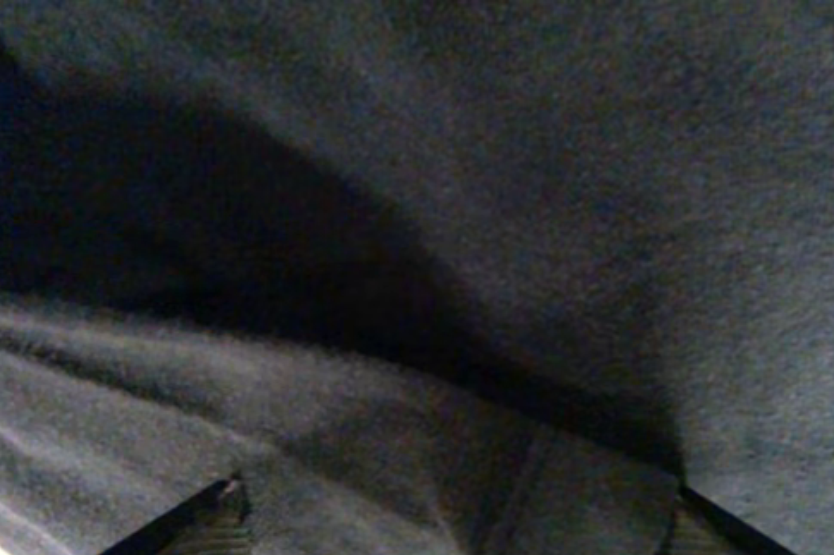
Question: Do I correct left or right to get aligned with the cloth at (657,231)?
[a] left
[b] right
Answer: [b]

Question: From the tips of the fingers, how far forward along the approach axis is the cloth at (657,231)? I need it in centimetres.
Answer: 1.0 cm.

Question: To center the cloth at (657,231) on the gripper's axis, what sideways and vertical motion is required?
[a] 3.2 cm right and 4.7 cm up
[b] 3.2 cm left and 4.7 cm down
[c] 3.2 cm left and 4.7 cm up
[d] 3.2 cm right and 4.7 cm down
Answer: [a]

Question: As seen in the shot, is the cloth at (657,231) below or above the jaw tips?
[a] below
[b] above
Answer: [b]

